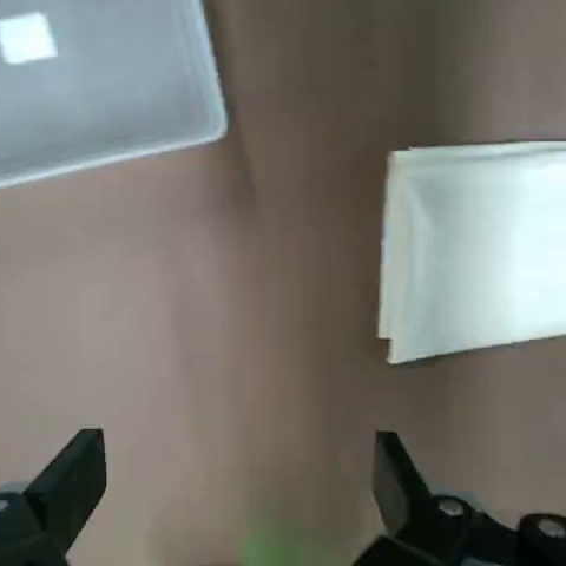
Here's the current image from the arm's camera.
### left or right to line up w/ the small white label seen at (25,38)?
Confirmed: left.

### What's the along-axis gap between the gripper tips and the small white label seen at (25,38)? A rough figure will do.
Roughly 29 cm ahead of the tips.

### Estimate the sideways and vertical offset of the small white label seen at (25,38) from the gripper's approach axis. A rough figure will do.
You'd move 22 cm to the left and 25 cm up.

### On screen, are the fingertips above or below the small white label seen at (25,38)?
The fingertips appear below the small white label seen at (25,38) in the photo.

